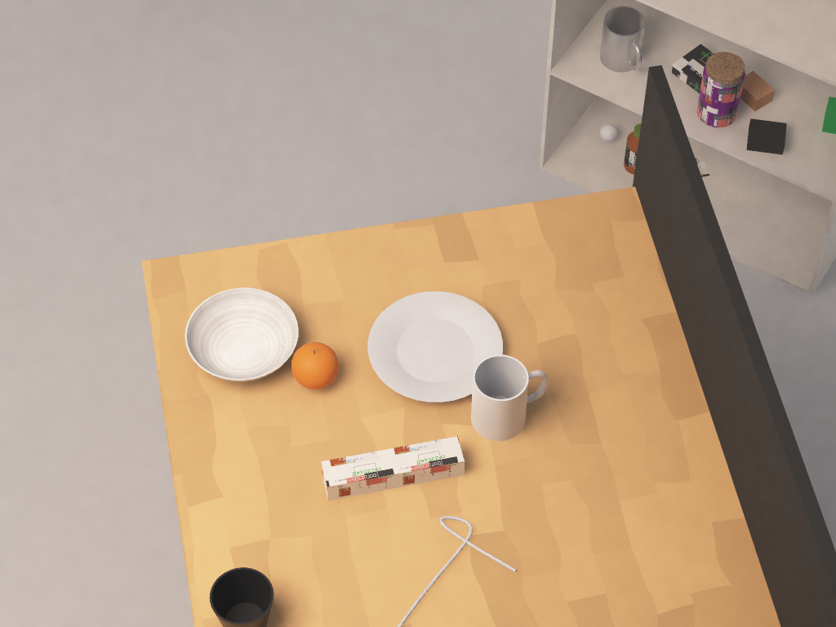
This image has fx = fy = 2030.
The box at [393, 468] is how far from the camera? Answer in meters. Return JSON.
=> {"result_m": 2.92}
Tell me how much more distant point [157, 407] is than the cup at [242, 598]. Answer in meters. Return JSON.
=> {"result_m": 1.13}
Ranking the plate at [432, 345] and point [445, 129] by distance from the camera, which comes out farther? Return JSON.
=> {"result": "point [445, 129]"}
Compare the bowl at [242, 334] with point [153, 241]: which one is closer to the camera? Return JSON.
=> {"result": "bowl at [242, 334]"}
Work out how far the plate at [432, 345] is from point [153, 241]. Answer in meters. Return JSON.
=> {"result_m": 1.26}
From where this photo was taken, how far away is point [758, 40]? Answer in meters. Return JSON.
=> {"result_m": 3.71}
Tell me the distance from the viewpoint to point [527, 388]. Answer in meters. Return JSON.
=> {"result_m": 2.94}
